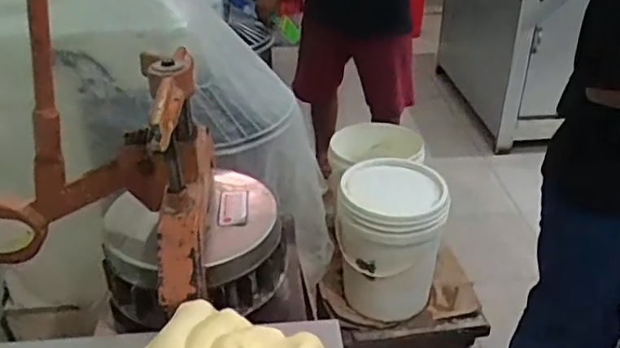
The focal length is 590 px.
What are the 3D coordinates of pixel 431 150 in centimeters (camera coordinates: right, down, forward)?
(51.5, -9.8, 251.8)

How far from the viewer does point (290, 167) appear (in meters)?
1.55

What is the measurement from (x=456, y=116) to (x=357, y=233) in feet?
3.96

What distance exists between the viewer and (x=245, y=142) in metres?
1.43

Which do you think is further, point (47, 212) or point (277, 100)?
point (277, 100)

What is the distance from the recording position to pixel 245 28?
203.8 cm

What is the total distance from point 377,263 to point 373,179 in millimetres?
253

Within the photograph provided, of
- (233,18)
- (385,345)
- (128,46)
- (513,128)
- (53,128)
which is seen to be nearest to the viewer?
(53,128)

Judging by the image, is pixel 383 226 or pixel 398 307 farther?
pixel 398 307

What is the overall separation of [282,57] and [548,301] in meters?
1.32

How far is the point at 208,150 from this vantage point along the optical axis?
1.09 meters

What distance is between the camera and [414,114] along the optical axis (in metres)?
2.36

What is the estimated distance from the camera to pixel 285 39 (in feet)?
7.24

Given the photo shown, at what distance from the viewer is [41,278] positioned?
158.2 cm

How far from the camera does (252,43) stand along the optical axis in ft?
6.98

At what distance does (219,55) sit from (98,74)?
10.92 inches

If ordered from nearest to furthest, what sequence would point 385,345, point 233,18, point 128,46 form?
point 128,46
point 385,345
point 233,18

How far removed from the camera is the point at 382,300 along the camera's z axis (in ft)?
5.76

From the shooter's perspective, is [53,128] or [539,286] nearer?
[53,128]

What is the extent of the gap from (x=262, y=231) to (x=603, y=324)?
105.1cm

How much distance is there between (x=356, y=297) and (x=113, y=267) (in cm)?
97.2

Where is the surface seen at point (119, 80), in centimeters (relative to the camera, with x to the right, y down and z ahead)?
(-45.1, -22.0, 140.5)

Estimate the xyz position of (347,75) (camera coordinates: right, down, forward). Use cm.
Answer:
(13.6, -36.3, 218.3)
